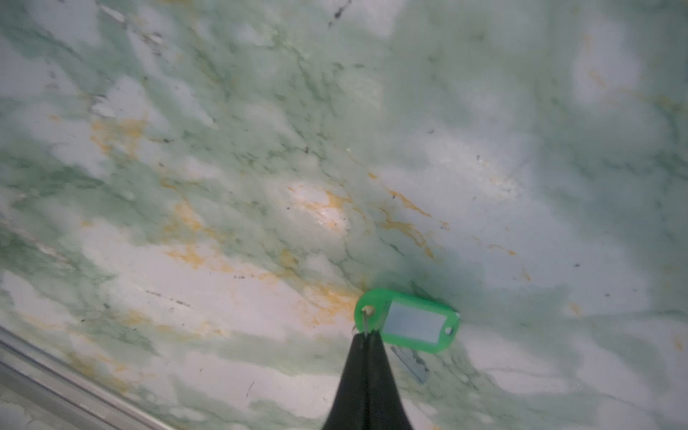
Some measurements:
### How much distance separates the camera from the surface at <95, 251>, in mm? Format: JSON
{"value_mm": 134}

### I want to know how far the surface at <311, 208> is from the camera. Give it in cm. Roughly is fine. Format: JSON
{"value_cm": 10}

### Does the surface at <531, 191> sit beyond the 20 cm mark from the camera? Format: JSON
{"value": false}

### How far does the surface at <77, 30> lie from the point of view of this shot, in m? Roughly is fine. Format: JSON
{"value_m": 0.09}

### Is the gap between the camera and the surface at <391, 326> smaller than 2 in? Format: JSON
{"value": false}

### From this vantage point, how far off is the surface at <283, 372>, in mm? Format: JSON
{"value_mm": 143}

